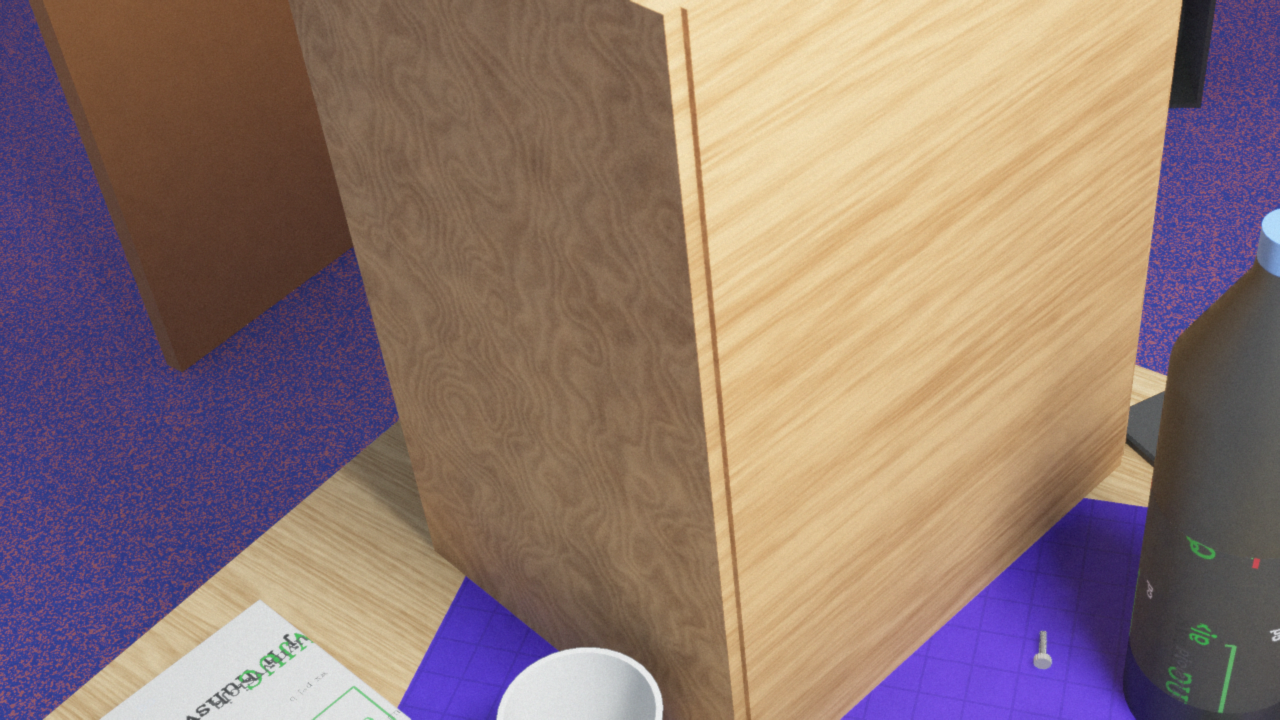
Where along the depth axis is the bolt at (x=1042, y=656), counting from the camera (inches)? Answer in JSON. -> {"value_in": 35.3}
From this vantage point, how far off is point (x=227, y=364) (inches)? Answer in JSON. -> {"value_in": 90.5}
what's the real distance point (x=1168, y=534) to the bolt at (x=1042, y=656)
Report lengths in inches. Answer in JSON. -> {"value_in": 5.9}
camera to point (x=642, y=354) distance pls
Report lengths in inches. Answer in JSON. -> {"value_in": 27.3}
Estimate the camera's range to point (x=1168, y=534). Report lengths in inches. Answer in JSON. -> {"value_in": 30.5}
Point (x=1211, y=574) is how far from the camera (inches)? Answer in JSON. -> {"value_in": 30.1}
